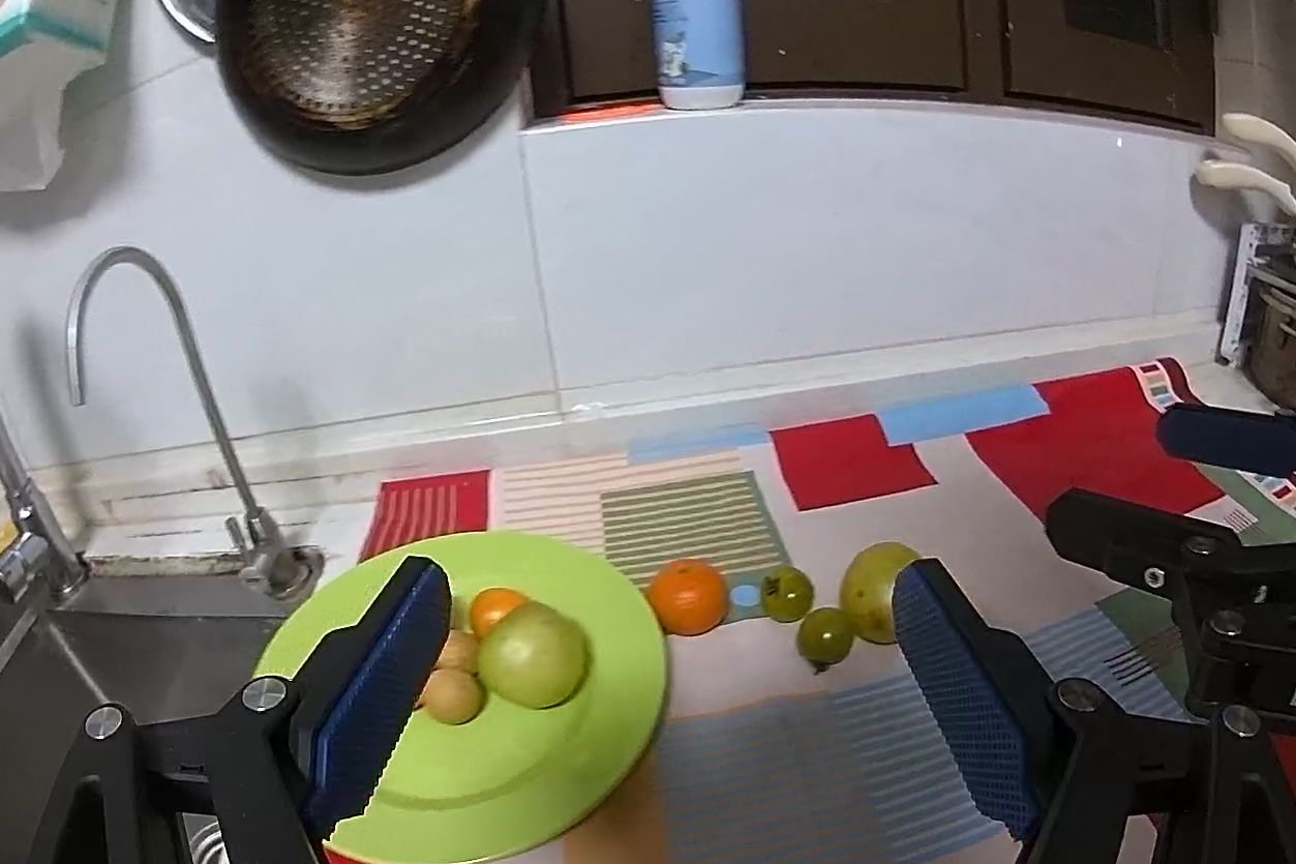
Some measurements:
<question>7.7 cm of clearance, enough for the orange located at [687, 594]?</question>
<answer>yes</answer>
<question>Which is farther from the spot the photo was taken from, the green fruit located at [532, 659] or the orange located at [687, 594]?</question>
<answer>orange</answer>
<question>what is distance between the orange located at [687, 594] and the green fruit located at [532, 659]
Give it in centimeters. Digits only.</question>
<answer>8.7</answer>
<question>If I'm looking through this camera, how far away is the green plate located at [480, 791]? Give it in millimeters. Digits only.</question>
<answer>228</answer>
